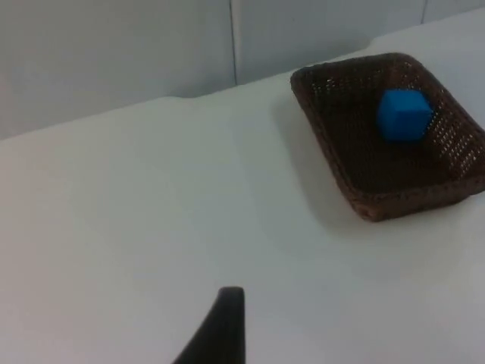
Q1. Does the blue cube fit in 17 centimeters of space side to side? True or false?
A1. True.

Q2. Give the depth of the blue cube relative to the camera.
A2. 60.5 centimeters.

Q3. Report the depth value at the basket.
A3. That's 55.8 centimeters.

